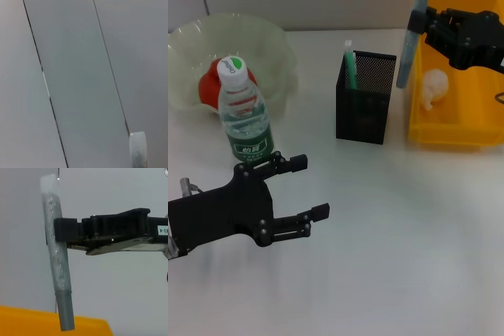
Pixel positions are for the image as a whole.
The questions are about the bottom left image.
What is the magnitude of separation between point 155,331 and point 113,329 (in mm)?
94

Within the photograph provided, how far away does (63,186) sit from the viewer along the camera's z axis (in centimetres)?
90.0

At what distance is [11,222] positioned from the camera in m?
0.740

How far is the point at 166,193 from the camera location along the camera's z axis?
2.708 feet

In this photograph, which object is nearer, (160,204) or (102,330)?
(102,330)

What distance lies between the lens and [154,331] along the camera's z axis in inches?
33.27

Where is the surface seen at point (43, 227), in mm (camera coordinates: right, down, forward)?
(-87, -53, 852)

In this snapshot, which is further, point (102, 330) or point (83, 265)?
point (83, 265)

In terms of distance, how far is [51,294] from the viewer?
0.903 metres

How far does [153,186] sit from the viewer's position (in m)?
0.834

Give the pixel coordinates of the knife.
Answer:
[58,263]

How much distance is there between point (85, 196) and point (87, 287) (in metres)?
0.208

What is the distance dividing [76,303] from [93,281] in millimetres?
65

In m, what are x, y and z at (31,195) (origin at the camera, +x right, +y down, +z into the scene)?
(-0.106, -0.114, 0.802)

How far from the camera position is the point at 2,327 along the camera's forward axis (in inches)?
21.64

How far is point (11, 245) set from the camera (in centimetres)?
74.3

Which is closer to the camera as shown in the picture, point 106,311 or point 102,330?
point 102,330

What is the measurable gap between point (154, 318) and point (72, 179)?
363 mm
